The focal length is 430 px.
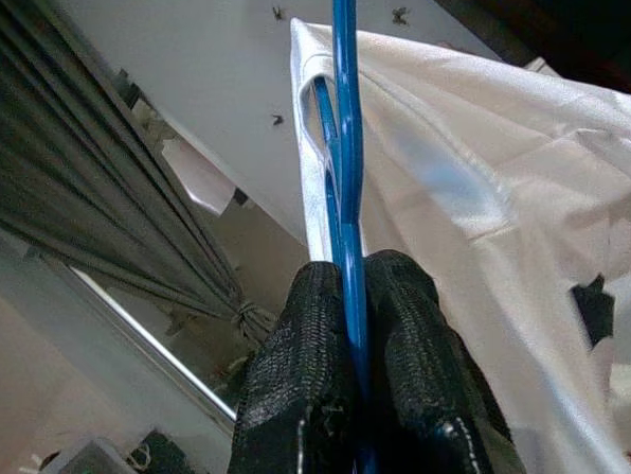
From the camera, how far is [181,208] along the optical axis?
138.2 centimetres

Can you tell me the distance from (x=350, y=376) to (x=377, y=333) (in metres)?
0.012

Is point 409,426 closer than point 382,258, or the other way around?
point 409,426

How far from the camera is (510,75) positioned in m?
0.228

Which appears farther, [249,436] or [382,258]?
[382,258]

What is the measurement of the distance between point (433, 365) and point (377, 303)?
0.062 ft

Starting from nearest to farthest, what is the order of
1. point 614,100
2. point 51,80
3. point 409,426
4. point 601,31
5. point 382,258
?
point 409,426 < point 382,258 < point 614,100 < point 601,31 < point 51,80

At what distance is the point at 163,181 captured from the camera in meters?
1.372

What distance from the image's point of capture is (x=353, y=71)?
0.271ft

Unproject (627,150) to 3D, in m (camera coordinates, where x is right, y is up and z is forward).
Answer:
(0.179, 0.050, 0.244)

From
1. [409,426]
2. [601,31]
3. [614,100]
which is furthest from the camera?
[601,31]

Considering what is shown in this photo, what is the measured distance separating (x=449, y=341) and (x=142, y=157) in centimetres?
144.5

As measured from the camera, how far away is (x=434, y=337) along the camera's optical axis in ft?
0.210

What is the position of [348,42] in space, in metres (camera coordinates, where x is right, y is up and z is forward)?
(0.006, 0.037, 0.081)

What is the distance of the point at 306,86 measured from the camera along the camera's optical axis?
0.435ft

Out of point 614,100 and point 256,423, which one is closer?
point 256,423

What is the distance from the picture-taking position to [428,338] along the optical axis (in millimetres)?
64

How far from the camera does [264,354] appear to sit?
67mm

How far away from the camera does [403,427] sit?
57 millimetres

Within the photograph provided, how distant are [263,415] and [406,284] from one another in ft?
0.110

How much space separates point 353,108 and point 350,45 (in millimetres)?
12

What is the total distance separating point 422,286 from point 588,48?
1033 millimetres

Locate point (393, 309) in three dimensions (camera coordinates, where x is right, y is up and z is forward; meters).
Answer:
(0.013, -0.012, 0.071)
